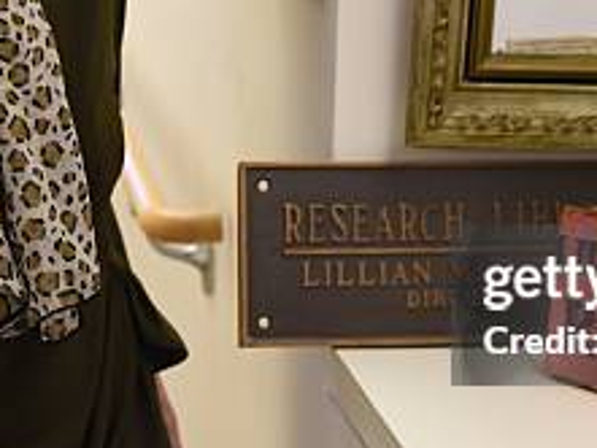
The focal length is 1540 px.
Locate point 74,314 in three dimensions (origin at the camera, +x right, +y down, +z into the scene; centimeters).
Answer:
(-20, 8, 139)

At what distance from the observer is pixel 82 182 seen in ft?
4.54

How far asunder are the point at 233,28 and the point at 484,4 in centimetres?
70

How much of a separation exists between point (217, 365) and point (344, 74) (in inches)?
36.2

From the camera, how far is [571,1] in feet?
4.69

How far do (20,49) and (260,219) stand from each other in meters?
0.27

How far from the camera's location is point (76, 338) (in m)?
1.42

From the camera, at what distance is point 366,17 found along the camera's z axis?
55.5 inches

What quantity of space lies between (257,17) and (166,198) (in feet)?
3.06

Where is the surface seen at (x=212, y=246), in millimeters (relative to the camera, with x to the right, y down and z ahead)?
(-120, 31, 2150)

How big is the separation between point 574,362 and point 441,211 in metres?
0.19

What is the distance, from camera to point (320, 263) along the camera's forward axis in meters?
1.44

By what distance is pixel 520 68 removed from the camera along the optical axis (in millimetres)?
1435

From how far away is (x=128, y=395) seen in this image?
4.94 feet

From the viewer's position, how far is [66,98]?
1.39 metres

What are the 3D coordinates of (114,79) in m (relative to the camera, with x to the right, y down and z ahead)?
(-0.18, -0.14, 1.52)

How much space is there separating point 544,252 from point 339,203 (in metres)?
0.19

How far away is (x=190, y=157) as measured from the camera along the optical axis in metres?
2.51
